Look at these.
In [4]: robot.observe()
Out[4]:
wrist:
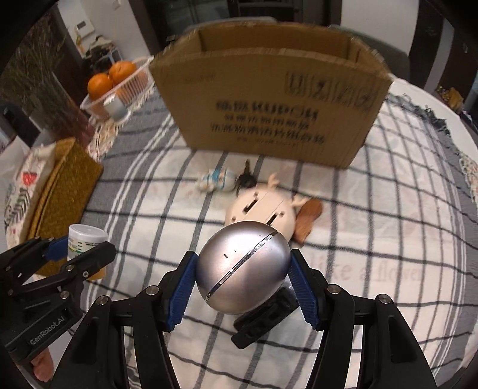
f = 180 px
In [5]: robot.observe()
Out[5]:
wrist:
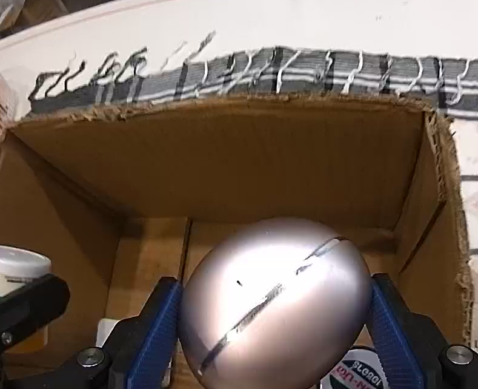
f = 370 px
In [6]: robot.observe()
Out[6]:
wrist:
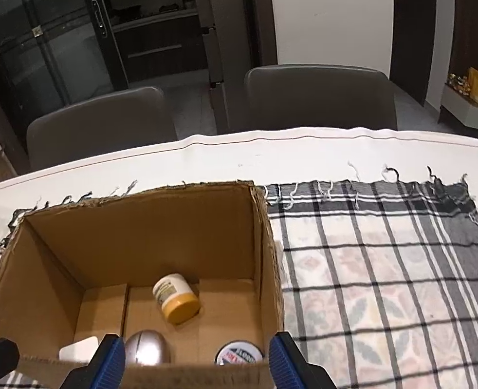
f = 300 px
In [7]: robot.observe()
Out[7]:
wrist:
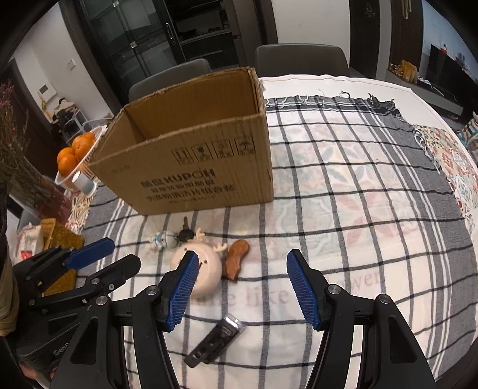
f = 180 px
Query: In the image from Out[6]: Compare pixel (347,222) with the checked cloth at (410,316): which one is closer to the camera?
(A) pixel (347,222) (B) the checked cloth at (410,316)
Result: B
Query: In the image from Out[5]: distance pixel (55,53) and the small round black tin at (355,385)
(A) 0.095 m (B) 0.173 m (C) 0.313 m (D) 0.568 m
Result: D
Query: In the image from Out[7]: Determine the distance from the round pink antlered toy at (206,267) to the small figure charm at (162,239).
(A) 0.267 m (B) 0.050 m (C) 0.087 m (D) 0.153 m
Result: C
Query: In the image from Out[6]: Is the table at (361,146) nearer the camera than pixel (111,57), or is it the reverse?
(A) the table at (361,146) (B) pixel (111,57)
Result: A
